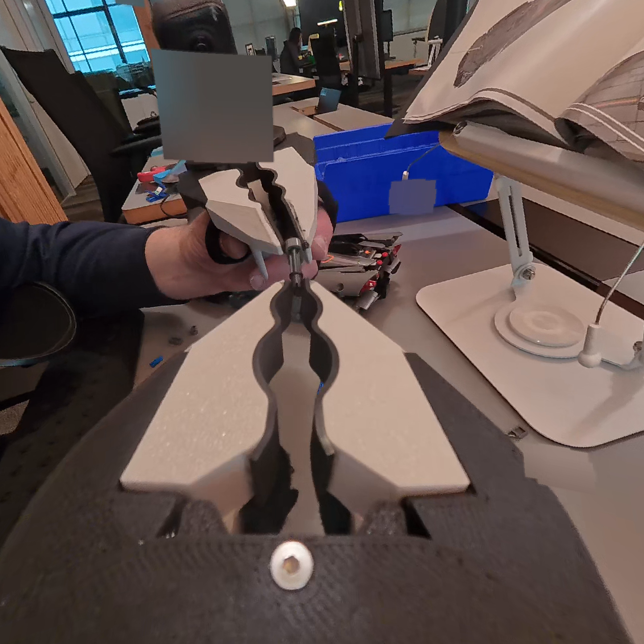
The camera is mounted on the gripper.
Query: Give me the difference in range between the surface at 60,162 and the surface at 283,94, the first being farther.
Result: 194 cm
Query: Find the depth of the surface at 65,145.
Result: 400 cm
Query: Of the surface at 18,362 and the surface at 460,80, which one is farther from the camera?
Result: the surface at 460,80
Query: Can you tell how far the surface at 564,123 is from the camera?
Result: 23 cm
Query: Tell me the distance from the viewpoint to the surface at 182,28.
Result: 20 cm
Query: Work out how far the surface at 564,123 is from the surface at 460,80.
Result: 17 cm
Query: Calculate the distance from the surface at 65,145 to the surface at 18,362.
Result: 512 cm
